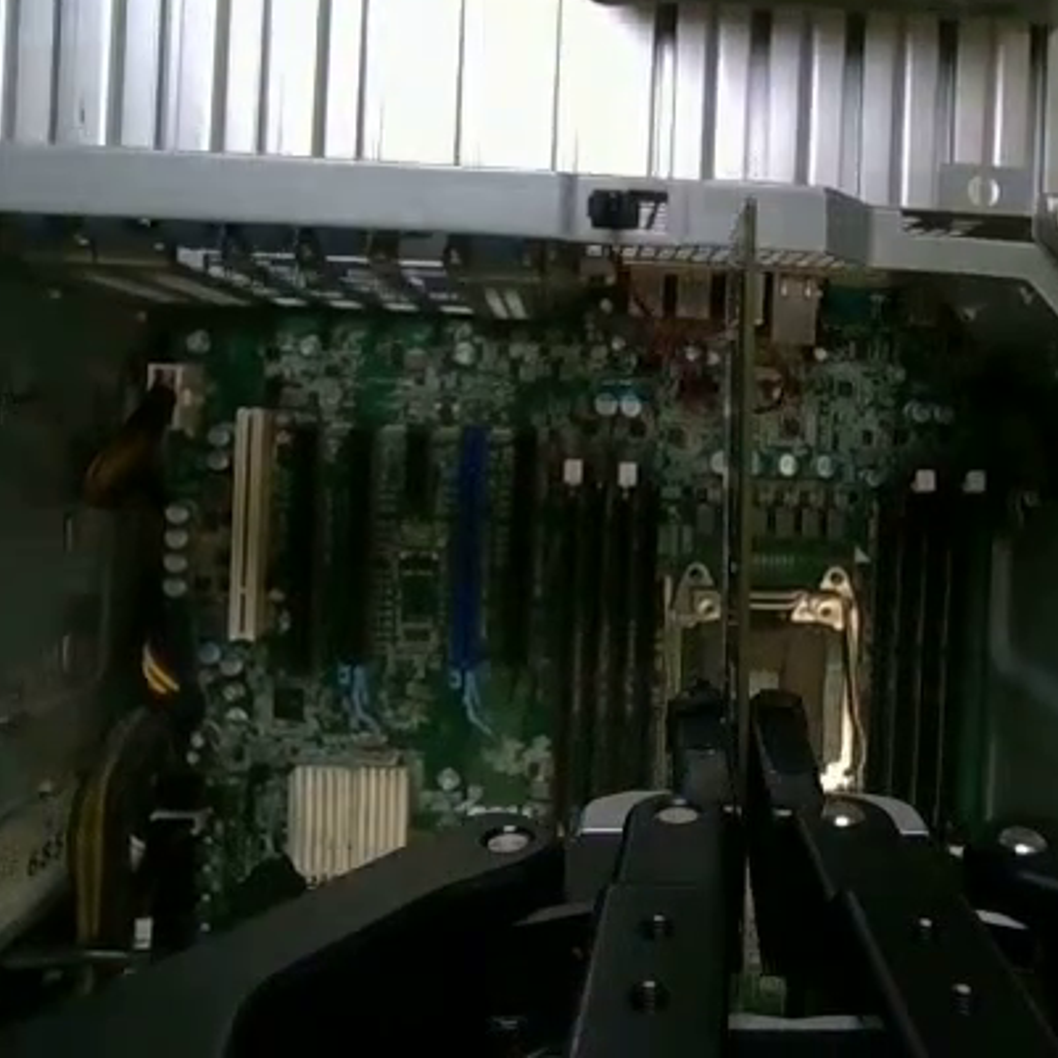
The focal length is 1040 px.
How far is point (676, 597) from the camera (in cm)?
40.7
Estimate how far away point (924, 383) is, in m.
0.417
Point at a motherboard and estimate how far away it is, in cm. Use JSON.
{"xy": [447, 563], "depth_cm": 40.1}
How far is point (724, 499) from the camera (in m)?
0.395
